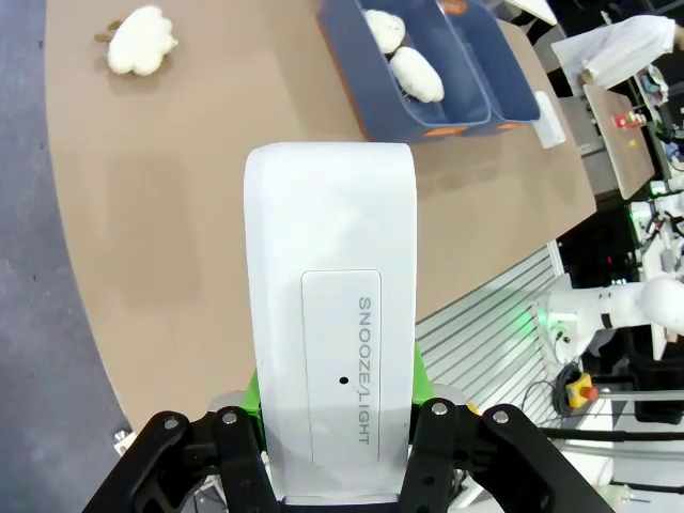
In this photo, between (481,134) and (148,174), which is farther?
(481,134)

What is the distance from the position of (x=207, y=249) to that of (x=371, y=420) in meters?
0.329

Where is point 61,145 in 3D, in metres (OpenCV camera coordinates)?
(-0.295, -0.123, 0.321)

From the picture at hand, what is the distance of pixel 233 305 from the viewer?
40.0 centimetres

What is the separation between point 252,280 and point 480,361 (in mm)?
786

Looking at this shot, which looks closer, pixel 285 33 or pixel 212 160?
pixel 212 160

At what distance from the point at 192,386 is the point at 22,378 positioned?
1.104 metres

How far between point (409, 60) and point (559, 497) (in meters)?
0.587

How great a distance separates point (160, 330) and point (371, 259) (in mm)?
326

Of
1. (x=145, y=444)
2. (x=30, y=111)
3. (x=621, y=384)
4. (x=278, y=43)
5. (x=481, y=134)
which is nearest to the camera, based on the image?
(x=145, y=444)

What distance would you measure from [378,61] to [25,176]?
4.257ft

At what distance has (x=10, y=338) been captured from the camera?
934mm

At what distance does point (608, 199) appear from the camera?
1714mm

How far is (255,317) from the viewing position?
0.340 ft

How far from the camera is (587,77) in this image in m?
1.672

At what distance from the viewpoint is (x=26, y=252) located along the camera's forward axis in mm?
1005

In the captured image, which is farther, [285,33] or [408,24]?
[408,24]

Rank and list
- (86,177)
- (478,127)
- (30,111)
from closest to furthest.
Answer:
(86,177) → (478,127) → (30,111)

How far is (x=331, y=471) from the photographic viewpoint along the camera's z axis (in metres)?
0.111

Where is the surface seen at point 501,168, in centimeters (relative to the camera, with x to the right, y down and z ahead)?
(31.2, -18.2, 69.4)

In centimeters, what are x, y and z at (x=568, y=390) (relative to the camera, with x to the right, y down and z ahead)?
(65.8, 37.2, 94.9)

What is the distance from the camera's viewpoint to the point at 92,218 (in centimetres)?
33.5

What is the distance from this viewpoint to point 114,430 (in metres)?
1.080
